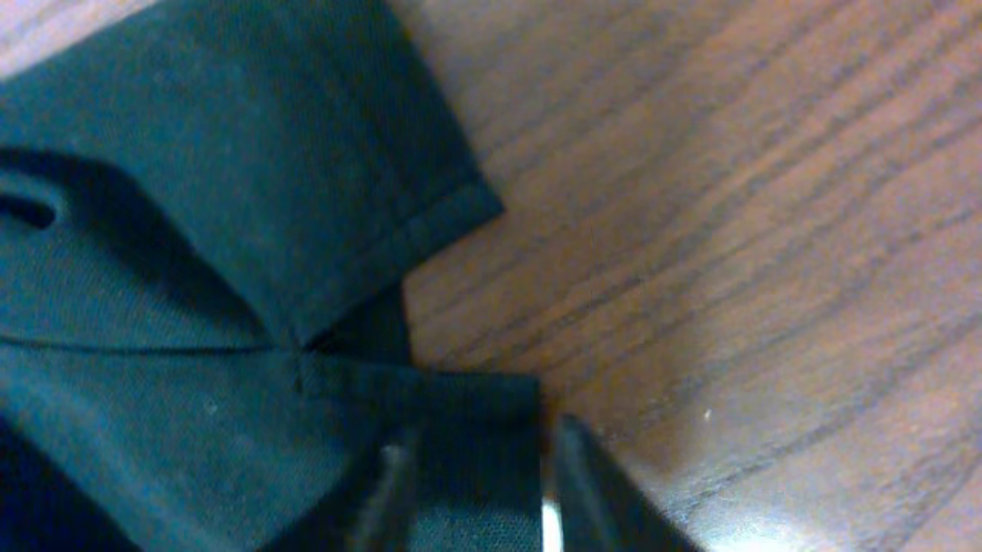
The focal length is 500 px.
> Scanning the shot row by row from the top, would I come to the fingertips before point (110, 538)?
Yes.
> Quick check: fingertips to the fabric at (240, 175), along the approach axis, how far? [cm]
2.5 cm.
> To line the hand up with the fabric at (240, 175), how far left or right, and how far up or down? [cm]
Left: 4.8 cm; up: 4.8 cm.
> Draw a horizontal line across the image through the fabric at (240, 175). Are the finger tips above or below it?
Below.
